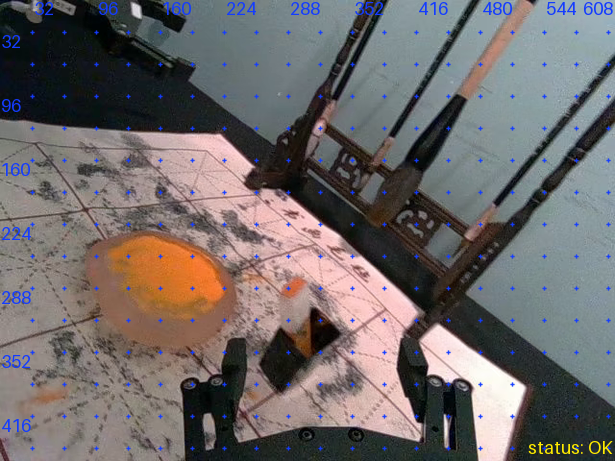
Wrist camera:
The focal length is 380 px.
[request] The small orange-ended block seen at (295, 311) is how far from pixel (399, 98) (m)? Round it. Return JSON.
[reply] {"value_m": 0.39}
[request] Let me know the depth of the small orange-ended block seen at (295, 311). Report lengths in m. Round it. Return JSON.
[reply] {"value_m": 0.21}
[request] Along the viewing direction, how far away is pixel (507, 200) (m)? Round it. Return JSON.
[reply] {"value_m": 0.45}
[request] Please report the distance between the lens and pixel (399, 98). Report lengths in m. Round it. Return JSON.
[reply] {"value_m": 0.51}
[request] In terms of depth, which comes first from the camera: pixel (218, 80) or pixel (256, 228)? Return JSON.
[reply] {"value": "pixel (256, 228)"}
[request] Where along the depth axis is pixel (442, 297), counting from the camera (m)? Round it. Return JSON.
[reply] {"value_m": 0.36}
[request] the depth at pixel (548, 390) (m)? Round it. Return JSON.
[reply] {"value_m": 0.38}
